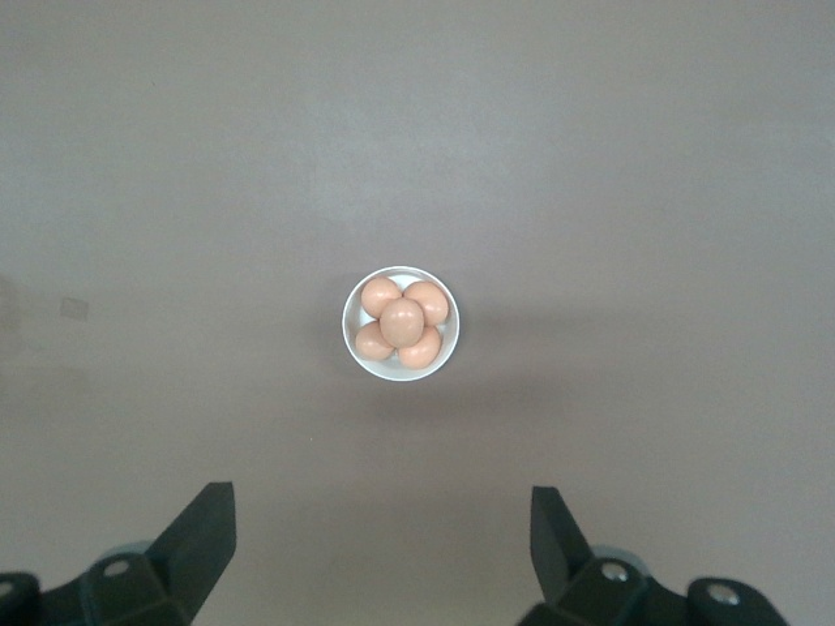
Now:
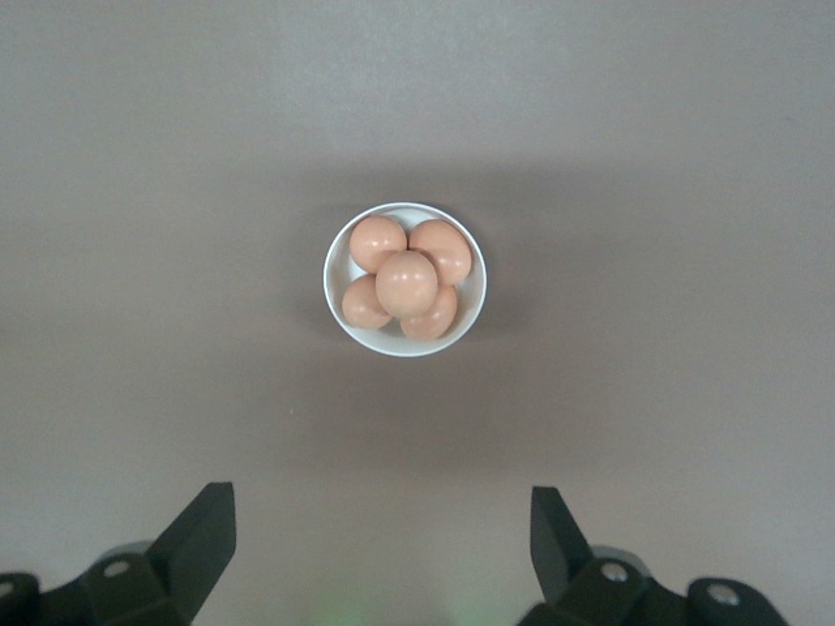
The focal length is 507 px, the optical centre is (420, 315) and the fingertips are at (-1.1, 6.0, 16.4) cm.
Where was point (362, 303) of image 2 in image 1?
[370, 338]
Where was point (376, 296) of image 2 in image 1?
[380, 332]
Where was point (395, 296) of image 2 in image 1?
[393, 329]
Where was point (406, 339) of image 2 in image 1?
[401, 368]
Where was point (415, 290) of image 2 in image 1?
[408, 324]
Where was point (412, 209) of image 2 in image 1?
[406, 274]
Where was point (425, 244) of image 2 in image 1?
[415, 296]
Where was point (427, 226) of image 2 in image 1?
[416, 285]
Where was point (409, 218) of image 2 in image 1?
[403, 282]
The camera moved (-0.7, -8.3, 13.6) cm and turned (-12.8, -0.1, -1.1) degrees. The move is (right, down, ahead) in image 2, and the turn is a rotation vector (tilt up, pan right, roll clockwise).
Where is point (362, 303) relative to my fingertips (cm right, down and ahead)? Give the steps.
In image 1: (370, 338)
Lens distortion: small
Corrected for the turn = (370, 338) rotated by (12.8, 0.1, 1.1) degrees = (371, 223)
Shift in y = 223 - 303 = -80 px
Pixels from centre = 223 - 315 = -92 px
Depth = (focal length × move down - pixels from centre × move ahead) / shift = (507 × (-8.3) - (-92) × 13.6) / (-80) = (-4208.1 - (-1251.2)) / (-80) = -2956.9 / (-80) = 37.0 cm
Right of the camera = (x - centre x) × depth / focal length = (362 - 420) × 37.0 / 507 = -4.2 cm
Down from the camera = (y - centre y) × depth / focal length = (303 - 315) × 37.0 / 507 = -0.9 cm
Offset = (right, down, depth) - fingertips = (-4.2, -0.9, 37.0) - (-1.1, 6.0, 16.4) = (-3.1, -6.9, 20.6) cm
Is that point where the fingertips would close? no
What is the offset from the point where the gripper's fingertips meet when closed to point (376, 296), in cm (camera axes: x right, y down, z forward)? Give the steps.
In image 1: (380, 332)
Lens distortion: small
Corrected for the turn = (380, 332) rotated by (12.8, 0.1, 1.1) degrees = (381, 217)
Shift in y = 217 - 296 = -79 px
Pixels from centre = 217 - 315 = -98 px
Depth = (focal length × move down - pixels from centre × move ahead) / shift = (507 × (-8.3) - (-98) × 13.6) / (-79) = (-4208.1 - (-1332.8)) / (-79) = -2875.3 / (-79) = 36.4 cm
Right of the camera = (x - centre x) × depth / focal length = (376 - 420) × 36.4 / 507 = -3.2 cm
Down from the camera = (y - centre y) × depth / focal length = (296 - 315) × 36.4 / 507 = -1.4 cm
Offset = (right, down, depth) - fingertips = (-3.2, -1.4, 36.4) - (-1.1, 6.0, 16.4) = (-2.1, -7.4, 20.0) cm
Is that point where the fingertips would close? no
